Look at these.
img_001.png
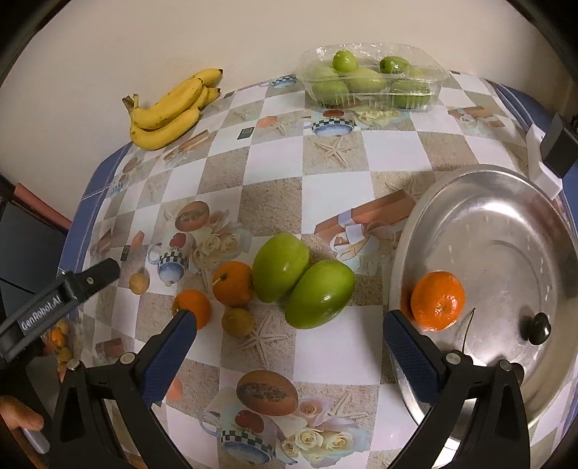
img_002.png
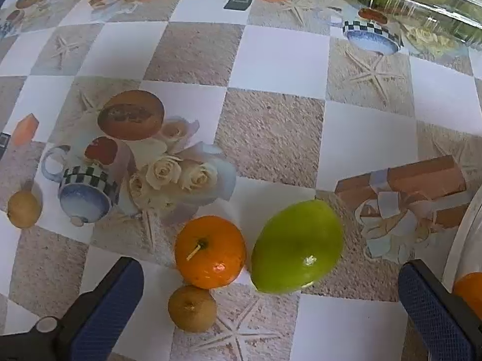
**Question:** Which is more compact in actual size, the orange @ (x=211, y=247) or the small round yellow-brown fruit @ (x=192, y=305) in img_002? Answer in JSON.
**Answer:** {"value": "small round yellow-brown fruit"}

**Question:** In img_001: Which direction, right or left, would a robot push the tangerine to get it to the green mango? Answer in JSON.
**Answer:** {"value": "left"}

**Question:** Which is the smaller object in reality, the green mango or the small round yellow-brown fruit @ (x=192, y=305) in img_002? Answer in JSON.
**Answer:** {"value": "small round yellow-brown fruit"}

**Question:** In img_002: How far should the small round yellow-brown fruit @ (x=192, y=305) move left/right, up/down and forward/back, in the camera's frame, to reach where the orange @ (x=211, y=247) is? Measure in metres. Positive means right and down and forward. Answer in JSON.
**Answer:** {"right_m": 0.010, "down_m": -0.030, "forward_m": 0.004}

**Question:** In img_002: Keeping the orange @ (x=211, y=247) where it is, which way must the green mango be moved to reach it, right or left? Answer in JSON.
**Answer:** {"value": "left"}

